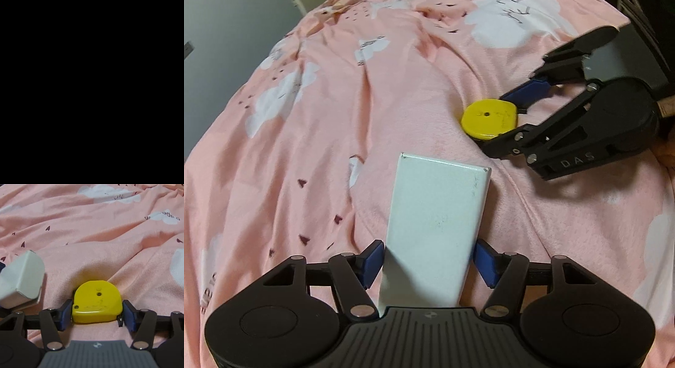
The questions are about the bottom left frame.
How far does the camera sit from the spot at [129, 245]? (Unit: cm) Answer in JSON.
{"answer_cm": 18.3}
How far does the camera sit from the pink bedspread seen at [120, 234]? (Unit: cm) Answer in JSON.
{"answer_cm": 29.6}
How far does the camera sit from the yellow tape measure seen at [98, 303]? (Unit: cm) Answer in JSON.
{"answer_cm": 12.3}
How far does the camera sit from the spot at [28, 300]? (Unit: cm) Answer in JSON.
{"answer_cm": 12.1}
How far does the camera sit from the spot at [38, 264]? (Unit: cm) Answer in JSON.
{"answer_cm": 15.8}
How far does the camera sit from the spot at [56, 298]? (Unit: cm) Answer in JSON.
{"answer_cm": 14.9}
